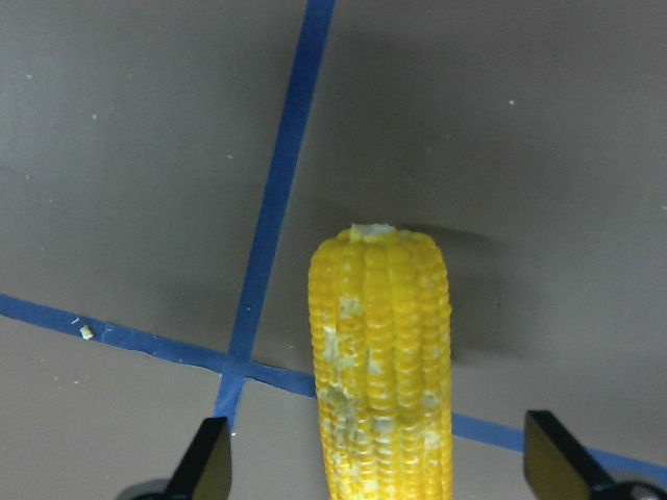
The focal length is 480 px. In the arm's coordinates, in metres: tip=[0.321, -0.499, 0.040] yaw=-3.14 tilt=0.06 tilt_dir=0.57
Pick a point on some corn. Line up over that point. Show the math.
Corn: pixel (378, 289)
Where the gripper would land: (373, 425)
Gap right in the image ≈ 0.001 m
Gap up in the image ≈ 0.047 m
Image right, in the arm's axes = (cos(yaw), sin(yaw)) = (cos(-3.14), sin(-3.14)) = (-1.000, -0.002)
Image up, in the arm's axes = (-sin(yaw), cos(yaw)) = (0.002, -1.000)
Move = gap right * image right + gap up * image up = 0.001 * (-1.000, -0.002) + 0.047 * (0.002, -1.000) = (-0.001, -0.047) m
New position = tip + move = (0.321, -0.499) + (-0.001, -0.047) = (0.320, -0.546) m
Distance to move = sqrt((-0.001)^2 + (-0.047)^2) = 0.047 m
Lined up already (within 0.02 m)? 0.047 >= 0.02, so no
